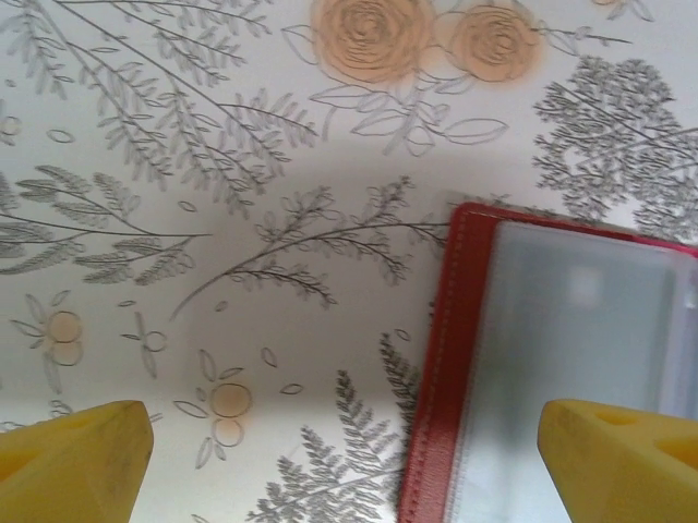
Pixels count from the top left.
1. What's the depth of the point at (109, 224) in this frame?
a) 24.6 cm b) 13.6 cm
b
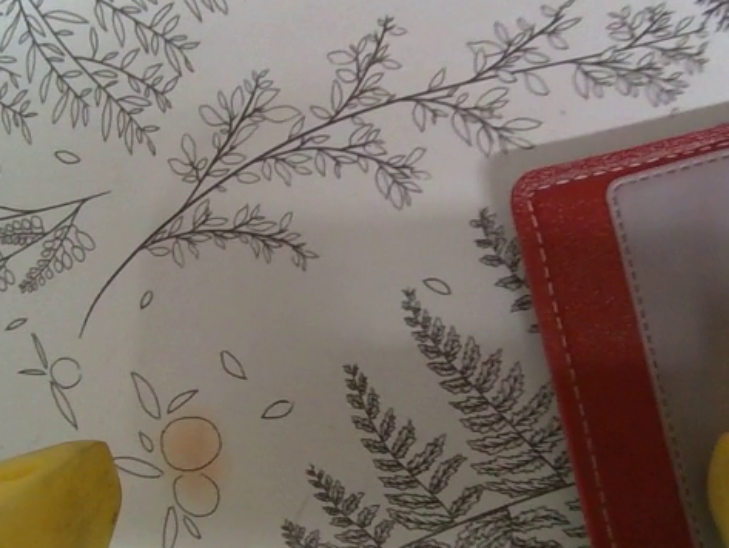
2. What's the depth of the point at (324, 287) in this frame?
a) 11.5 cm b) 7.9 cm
a
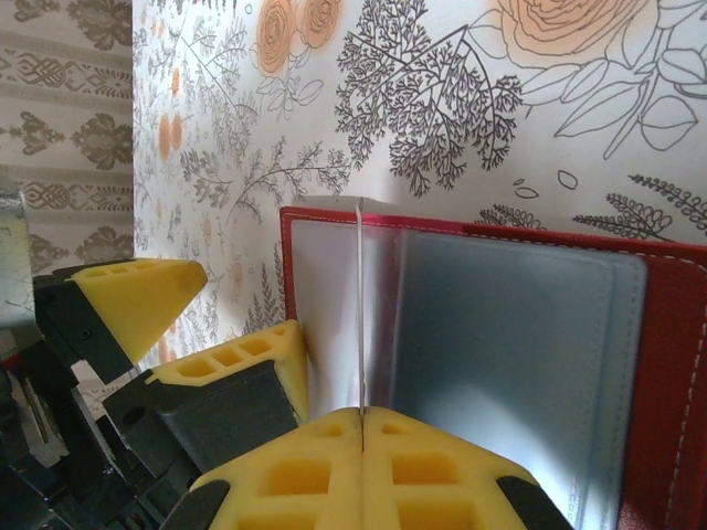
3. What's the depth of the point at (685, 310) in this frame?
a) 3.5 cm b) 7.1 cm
b
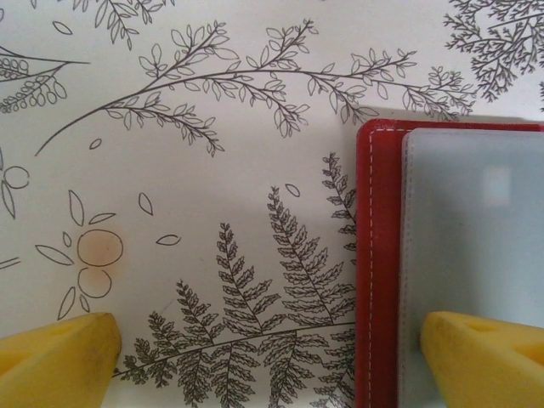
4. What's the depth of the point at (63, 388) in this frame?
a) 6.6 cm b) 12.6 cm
a
